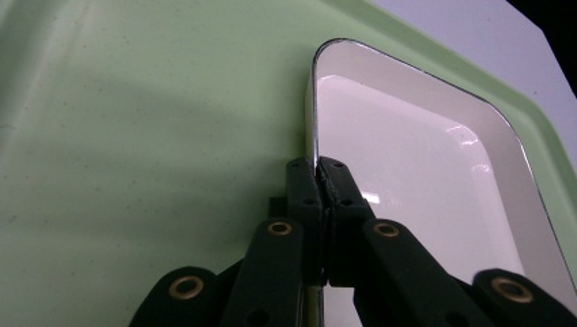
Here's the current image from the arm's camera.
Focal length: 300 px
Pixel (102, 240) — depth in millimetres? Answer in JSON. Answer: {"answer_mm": 84}
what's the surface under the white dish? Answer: A pale green tray
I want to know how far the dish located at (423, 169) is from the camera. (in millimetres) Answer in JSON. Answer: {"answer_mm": 170}
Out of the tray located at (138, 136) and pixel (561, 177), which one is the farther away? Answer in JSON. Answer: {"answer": "pixel (561, 177)"}
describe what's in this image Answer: A black gripper is closed at the rim of an empty white dish with a dark edge, which sits on a pale green tray.
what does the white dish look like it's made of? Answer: Glossy enamel-coated metal, by the look of it
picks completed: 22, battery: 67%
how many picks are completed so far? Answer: 22 picks
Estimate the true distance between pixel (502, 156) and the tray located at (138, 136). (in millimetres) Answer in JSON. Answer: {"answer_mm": 218}
